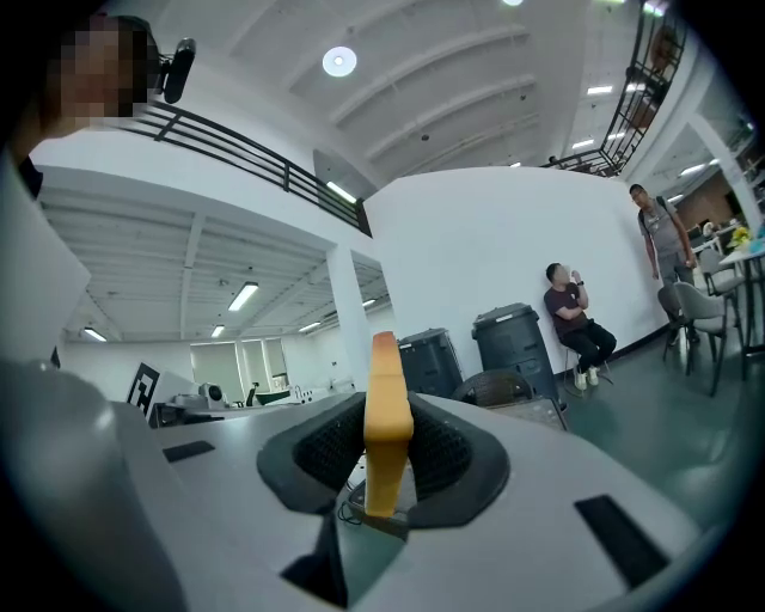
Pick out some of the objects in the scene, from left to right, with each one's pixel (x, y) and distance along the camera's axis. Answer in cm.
1. dark gray storage bin: [429, 363], 157.9 cm
2. black mesh chair: [493, 387], 105.3 cm
3. dark gray storage bin: [508, 336], 128.4 cm

